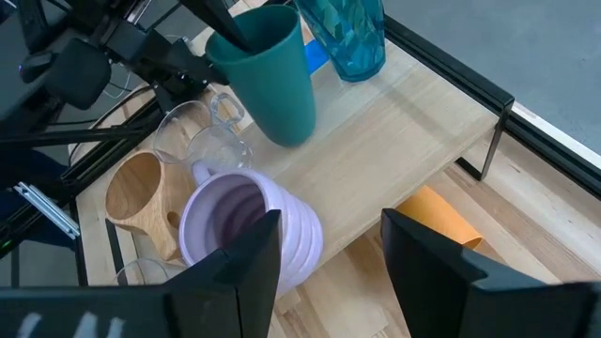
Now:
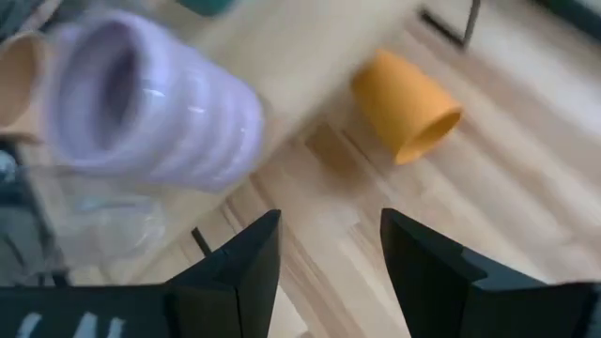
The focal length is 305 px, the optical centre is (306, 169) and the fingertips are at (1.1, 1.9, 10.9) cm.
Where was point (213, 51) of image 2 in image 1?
[289, 178]
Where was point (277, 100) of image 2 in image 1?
[334, 220]
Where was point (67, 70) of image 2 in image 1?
[194, 202]
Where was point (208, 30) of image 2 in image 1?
[286, 160]
